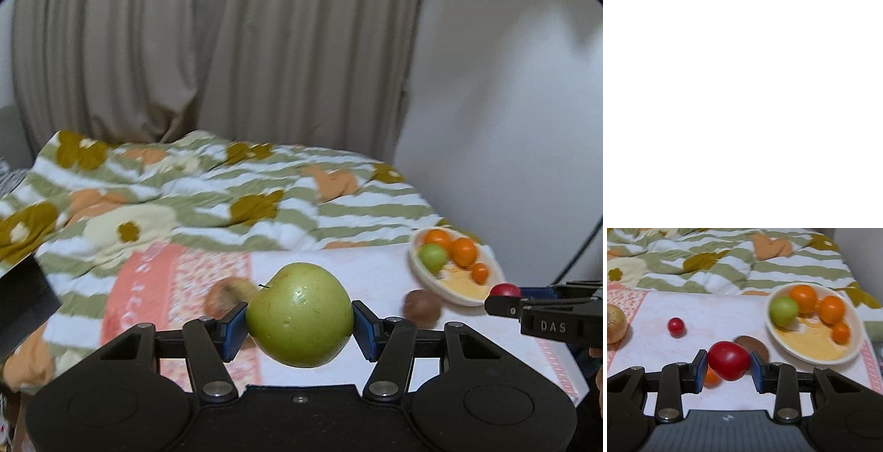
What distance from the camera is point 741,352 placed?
0.14m

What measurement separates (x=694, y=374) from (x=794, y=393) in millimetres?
52

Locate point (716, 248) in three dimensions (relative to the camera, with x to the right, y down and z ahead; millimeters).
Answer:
(-127, -422, 868)

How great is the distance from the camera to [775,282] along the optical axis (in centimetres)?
76.2

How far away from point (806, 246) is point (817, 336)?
0.78 meters

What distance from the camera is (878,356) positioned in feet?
2.12

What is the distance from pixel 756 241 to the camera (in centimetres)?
85.7

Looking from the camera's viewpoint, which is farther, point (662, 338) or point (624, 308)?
point (624, 308)

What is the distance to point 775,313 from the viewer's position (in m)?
0.34

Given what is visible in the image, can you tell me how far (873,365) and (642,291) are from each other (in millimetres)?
501

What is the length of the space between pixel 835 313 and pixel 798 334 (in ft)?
0.27

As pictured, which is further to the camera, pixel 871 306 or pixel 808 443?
pixel 871 306

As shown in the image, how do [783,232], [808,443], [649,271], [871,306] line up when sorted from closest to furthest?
[808,443] < [871,306] < [649,271] < [783,232]

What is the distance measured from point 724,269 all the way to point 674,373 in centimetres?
66.9

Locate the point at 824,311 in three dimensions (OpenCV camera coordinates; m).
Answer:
(0.154, -0.050, 0.366)

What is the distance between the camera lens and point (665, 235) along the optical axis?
3.083 ft

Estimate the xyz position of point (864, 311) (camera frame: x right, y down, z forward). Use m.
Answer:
(0.373, -0.074, 0.551)

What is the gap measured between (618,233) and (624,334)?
0.85 metres

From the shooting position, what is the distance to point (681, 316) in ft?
1.23

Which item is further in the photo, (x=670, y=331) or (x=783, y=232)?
(x=783, y=232)

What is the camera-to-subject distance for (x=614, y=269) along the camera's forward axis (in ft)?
2.25

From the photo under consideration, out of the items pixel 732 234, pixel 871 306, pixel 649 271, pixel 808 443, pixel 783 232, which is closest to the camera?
pixel 808 443

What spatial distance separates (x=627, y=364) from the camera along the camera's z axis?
298mm
